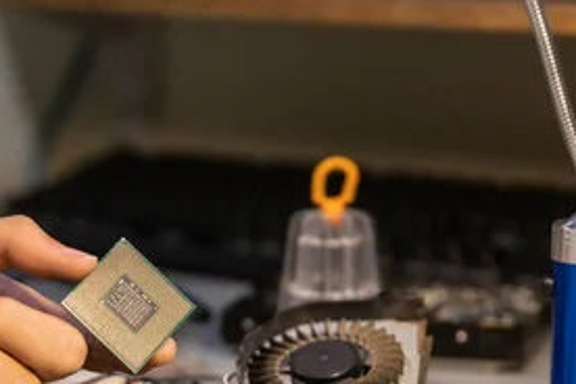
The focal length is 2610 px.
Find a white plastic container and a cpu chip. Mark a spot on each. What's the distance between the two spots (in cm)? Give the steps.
White plastic container: at (330, 245), depth ≈ 111.9 cm
Cpu chip: at (128, 305), depth ≈ 94.2 cm
Gap across the image ≈ 9.4 cm
Depth gap = 111.9 - 94.2 = 17.7 cm
Distance = √(gap across the image² + depth gap²) = √(9.4² + 17.7²) = 20.0 cm
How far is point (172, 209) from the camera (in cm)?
129.0
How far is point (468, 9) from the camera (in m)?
1.14
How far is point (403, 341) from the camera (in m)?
1.01
